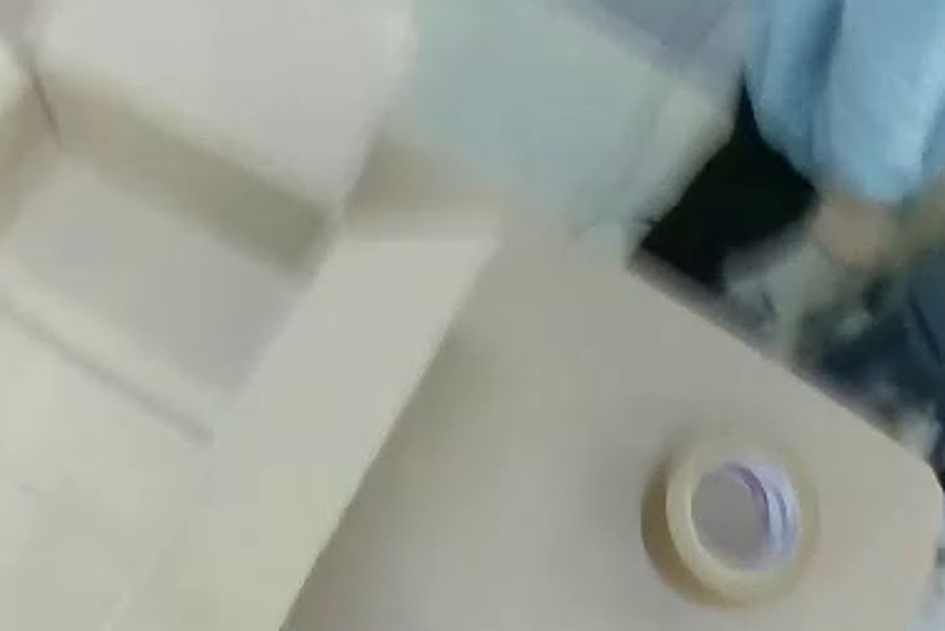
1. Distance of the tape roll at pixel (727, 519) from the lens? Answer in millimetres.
Around 615 mm.
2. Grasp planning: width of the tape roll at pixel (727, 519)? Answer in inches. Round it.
It measures about 5 in.
